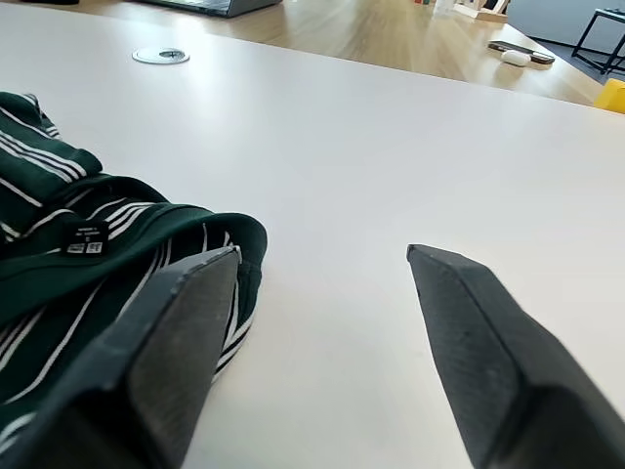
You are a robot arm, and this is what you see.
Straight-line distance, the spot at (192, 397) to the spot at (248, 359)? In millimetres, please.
52 mm.
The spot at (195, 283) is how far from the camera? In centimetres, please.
7.2 cm.
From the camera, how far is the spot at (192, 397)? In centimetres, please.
7.5 cm.
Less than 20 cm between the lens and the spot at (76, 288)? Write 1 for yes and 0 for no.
1
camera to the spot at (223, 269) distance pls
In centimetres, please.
8.9 cm.
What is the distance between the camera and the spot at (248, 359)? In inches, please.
4.9 in.
